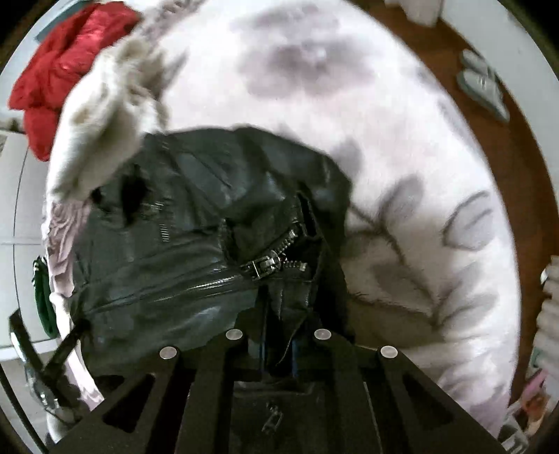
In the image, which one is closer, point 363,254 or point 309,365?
point 309,365

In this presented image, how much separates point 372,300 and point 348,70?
21.3cm

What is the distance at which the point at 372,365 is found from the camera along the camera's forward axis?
60mm

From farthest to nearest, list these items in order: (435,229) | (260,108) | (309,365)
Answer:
1. (260,108)
2. (435,229)
3. (309,365)

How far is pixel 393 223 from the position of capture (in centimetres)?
14.2

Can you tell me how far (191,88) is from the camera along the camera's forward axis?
0.707ft

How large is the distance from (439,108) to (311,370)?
0.227 meters

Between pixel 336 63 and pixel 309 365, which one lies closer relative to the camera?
pixel 309 365

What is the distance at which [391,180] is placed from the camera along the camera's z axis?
0.144 meters

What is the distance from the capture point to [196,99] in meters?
0.209

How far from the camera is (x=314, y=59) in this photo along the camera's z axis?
0.168m

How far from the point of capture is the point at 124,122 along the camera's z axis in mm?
214

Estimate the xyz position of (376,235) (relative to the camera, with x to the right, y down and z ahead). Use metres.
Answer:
(0.070, -0.001, 0.146)

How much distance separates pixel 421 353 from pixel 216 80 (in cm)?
35.2

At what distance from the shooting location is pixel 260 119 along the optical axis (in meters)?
0.179

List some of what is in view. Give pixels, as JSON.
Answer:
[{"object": "jacket", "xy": [196, 244]}, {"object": "red garment", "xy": [66, 66]}]

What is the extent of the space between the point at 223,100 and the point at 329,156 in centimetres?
13.9

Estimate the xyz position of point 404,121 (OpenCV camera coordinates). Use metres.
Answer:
(0.106, -0.099, 0.141)
